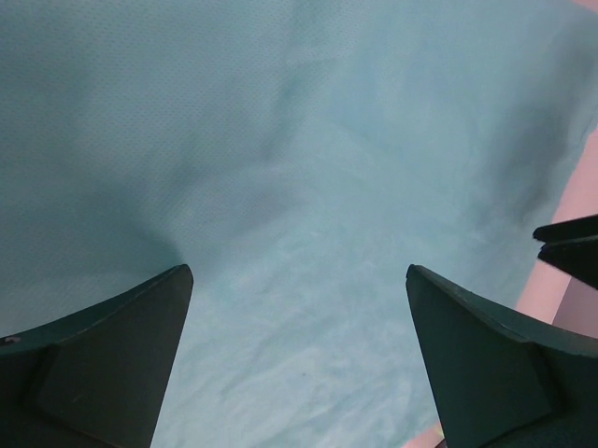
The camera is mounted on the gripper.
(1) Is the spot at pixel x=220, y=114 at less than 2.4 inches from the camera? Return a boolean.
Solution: false
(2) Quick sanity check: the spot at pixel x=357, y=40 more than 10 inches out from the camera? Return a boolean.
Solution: false
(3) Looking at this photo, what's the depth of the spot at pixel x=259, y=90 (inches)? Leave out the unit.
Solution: 5.6
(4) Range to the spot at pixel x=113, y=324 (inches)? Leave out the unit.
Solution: 3.5
